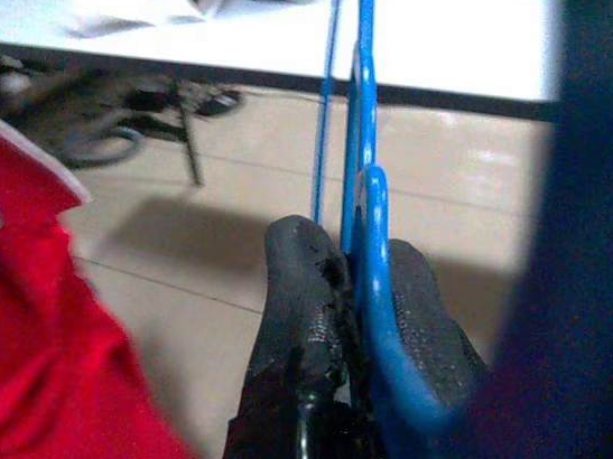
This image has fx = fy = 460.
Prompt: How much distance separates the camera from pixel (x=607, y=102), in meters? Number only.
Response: 0.081

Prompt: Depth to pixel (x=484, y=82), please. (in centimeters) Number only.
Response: 32.4

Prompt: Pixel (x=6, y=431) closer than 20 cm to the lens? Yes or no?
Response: no

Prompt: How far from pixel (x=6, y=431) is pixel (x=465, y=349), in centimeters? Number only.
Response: 33.4

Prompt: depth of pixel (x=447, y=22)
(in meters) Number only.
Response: 0.421

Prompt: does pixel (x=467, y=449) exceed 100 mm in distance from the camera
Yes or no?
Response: no

